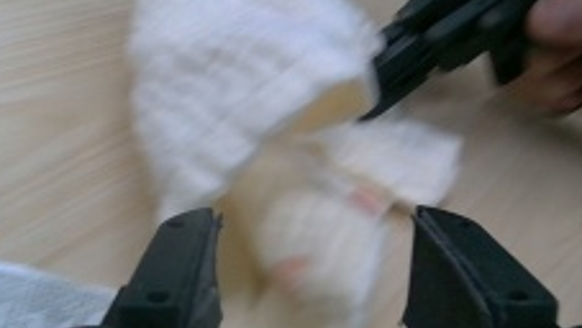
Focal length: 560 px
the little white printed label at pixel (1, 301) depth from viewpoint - 15.3 centimeters
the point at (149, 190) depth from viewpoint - 20.2 centimeters
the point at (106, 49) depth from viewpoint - 25.3 centimeters
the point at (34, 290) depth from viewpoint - 15.9 centimeters
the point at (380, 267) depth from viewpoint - 21.2 centimeters
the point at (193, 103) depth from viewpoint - 17.4 centimeters
